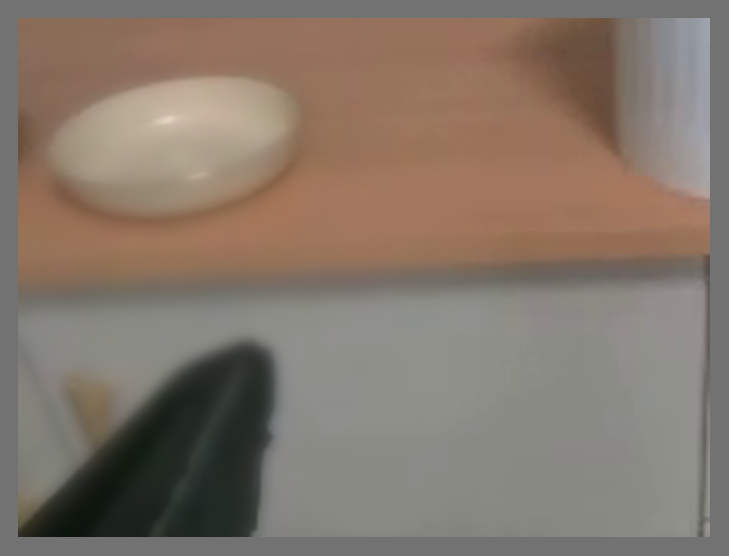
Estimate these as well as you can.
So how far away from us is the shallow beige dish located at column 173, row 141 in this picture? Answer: 681 mm
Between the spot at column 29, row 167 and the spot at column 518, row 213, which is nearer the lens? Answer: The spot at column 518, row 213
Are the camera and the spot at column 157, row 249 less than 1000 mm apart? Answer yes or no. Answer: Yes
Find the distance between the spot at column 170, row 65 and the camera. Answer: 798 mm
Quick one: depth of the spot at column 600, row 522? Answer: 669 mm
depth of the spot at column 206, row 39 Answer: 839 mm
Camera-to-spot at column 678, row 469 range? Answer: 634 mm
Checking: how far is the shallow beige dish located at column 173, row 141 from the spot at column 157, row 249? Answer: 120 mm
